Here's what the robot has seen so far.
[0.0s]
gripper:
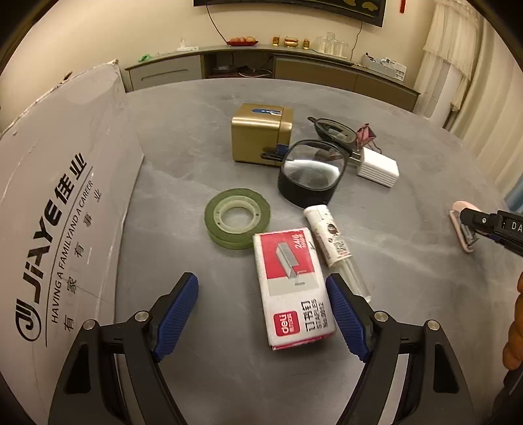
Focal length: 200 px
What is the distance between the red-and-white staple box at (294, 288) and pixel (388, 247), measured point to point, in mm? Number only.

96

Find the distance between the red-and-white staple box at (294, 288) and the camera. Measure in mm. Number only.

105

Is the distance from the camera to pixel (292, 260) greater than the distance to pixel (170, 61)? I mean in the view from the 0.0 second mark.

no

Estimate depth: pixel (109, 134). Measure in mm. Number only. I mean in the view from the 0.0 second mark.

111

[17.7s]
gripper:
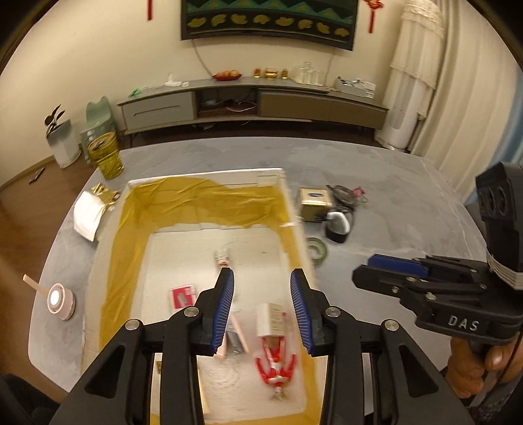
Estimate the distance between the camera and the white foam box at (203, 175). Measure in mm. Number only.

261

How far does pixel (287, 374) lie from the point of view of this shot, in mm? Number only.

196

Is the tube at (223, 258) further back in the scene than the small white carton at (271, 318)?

yes

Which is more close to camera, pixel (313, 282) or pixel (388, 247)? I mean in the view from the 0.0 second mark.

pixel (313, 282)

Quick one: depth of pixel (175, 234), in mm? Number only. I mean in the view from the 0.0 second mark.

142

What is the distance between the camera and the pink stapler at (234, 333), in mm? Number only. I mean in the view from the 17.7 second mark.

222

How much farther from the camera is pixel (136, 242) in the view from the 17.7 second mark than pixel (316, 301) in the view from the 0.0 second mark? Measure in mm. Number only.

175

